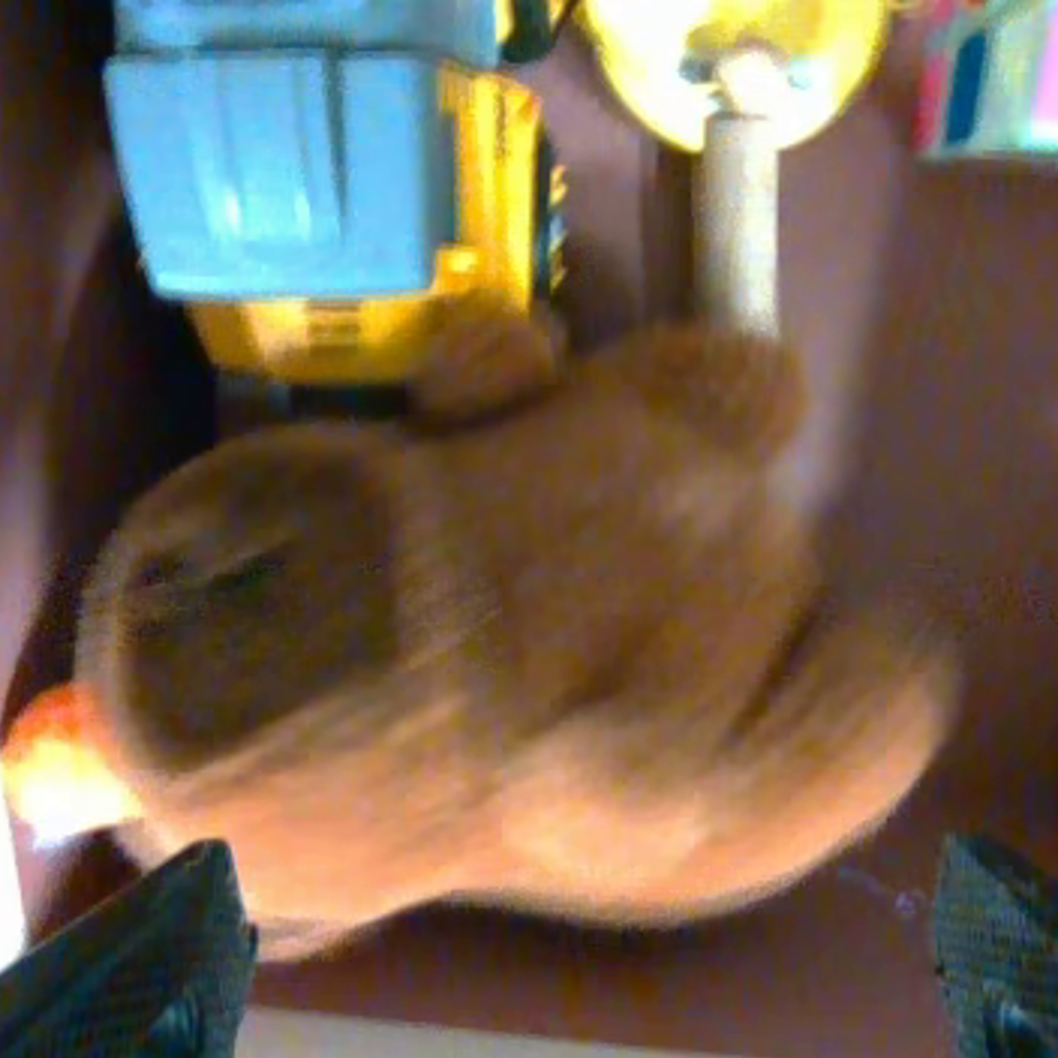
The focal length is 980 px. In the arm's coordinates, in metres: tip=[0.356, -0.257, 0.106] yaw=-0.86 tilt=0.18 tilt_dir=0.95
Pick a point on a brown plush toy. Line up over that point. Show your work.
Brown plush toy: at (473, 674)
Spot straight below the gripper: (602, 769)
Error right in the image ≈ -0.016 m
Error up in the image ≈ 0.011 m
Image right, in the arm's axes = (cos(yaw), sin(yaw)) = (cos(-0.86), sin(-0.86)) = (0.652, -0.758)
Image up, in the arm's axes = (-sin(yaw), cos(yaw)) = (0.758, 0.652)
Move = error right × image right + error up × image up = -0.016 × (0.652, -0.758) + 0.011 × (0.758, 0.652) = (-0.002, 0.019) m
Target = tip + move = (0.356, -0.257) + (-0.002, 0.019) = (0.354, -0.238) m
Length of the move = √((-0.002)² + 0.019²) = 0.019 m
Lined up before the move (within 0.02 m)? 0.019 < 0.02, so yes
